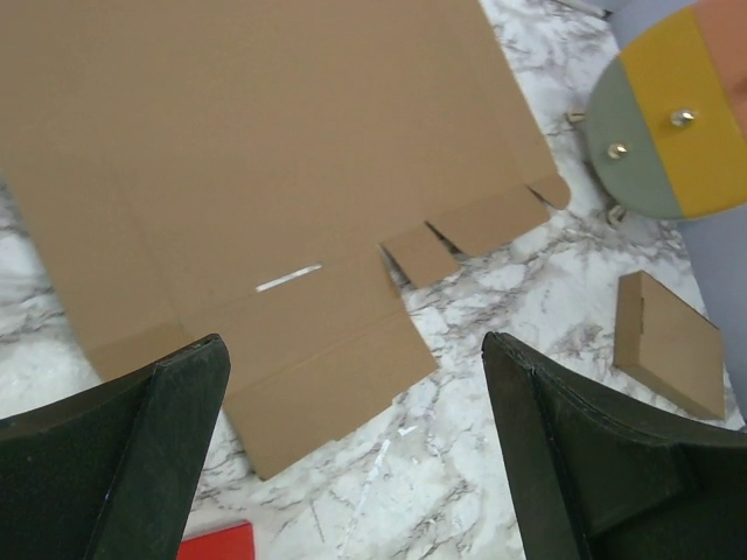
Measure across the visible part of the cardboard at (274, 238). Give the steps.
Physical span ≈ 40.0 cm
Endpoints: (33, 238), (511, 238)
Span in the image = 511 - 33 = 478 px
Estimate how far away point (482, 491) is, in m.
0.411
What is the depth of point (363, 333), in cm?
38.5
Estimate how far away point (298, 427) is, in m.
0.336
